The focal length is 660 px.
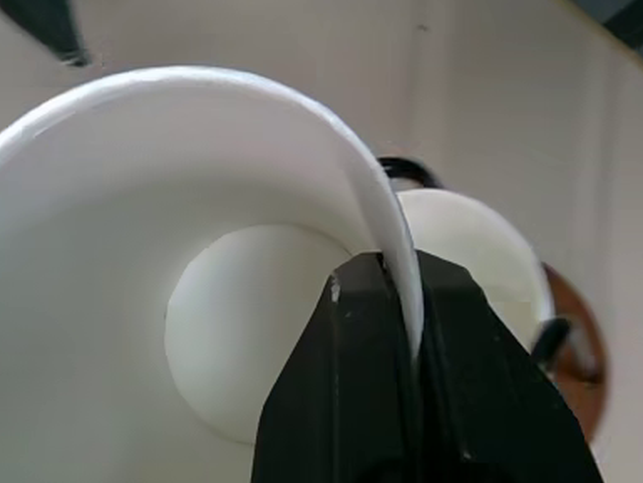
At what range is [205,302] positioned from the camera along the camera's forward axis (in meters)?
0.142

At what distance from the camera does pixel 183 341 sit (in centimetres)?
14.3

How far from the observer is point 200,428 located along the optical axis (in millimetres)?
139

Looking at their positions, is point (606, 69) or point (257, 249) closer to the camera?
point (257, 249)

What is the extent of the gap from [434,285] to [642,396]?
221mm

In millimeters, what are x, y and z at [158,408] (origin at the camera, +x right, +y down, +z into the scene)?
(-33, 34, 136)

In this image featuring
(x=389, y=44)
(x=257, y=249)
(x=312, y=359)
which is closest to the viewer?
(x=312, y=359)

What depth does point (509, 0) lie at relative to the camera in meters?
0.328

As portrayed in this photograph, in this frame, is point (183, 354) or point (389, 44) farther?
point (389, 44)

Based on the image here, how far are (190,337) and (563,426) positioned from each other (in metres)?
0.095

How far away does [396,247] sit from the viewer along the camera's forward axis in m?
0.078

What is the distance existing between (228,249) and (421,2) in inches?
9.96

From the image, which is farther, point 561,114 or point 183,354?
point 561,114

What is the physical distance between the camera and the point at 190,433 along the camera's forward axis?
137 mm

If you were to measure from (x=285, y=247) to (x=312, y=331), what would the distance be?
6.4 cm

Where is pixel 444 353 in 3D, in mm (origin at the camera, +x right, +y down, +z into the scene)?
(12, 11, 67)

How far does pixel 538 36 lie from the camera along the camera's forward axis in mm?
316

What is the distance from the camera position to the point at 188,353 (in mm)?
143

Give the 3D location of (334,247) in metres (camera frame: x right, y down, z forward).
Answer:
(0.002, 0.001, 0.131)

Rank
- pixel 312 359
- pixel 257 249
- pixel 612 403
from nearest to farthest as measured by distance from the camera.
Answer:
pixel 312 359 < pixel 257 249 < pixel 612 403

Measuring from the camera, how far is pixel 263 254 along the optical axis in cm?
13.8

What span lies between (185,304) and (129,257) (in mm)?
20
